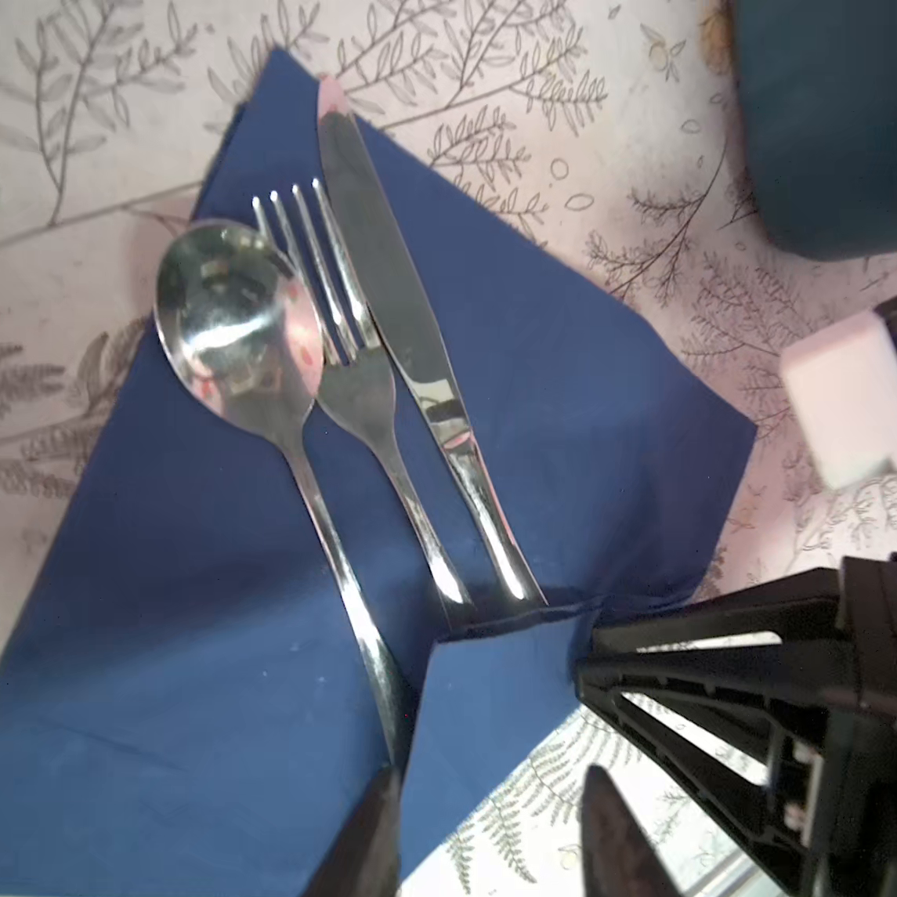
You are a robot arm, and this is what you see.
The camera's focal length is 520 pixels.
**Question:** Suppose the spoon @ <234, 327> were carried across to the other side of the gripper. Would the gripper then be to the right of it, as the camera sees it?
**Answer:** no

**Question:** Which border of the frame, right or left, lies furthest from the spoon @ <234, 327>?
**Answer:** right

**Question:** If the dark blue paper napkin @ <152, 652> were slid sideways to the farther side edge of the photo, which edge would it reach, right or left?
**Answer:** right

